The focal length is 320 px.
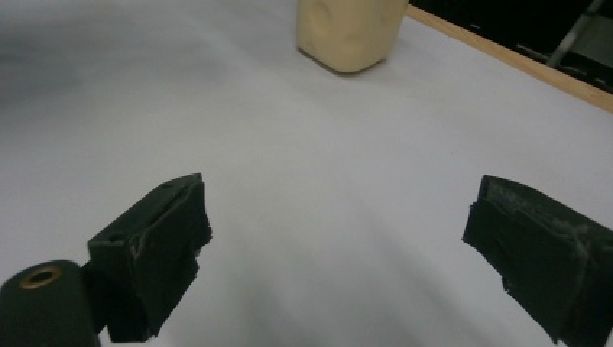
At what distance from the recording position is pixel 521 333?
16.1cm

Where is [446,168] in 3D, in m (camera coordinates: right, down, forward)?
(0.106, -0.003, 0.236)

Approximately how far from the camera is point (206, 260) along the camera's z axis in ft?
0.558

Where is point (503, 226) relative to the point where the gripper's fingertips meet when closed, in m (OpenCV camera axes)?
(0.039, 0.006, -0.037)

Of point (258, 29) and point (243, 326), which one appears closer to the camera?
point (243, 326)

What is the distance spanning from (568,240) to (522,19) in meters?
1.849

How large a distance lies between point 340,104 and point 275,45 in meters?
0.115

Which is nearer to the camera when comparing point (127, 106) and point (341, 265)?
point (341, 265)

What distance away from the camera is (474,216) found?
0.085m

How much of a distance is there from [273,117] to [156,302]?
0.661ft

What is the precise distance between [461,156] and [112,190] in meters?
0.250

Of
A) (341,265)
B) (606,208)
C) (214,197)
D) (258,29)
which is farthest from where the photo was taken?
(258,29)

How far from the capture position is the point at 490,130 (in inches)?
10.75

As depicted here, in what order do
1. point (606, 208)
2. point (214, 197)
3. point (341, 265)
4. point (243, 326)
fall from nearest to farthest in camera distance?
point (243, 326)
point (341, 265)
point (214, 197)
point (606, 208)

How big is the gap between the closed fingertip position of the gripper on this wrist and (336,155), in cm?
12.4

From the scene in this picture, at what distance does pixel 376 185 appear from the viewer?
0.715 feet

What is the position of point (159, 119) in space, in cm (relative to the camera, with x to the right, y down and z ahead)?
(-11.3, -4.1, 24.1)

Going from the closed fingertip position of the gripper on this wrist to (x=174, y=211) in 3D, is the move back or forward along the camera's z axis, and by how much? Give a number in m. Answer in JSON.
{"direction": "back", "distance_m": 0.039}

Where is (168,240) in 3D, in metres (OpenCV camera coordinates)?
(-0.032, 0.016, 0.072)

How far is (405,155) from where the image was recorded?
24.2 cm

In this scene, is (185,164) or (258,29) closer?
(185,164)

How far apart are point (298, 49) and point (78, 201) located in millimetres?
245

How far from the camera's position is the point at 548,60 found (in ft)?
4.537

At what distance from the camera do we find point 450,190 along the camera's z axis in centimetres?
22.2

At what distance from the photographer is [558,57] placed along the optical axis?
1331mm

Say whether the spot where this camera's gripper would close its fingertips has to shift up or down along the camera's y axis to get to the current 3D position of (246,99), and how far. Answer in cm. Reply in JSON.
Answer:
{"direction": "up", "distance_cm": 7.0}

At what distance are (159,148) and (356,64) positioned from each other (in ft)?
0.616
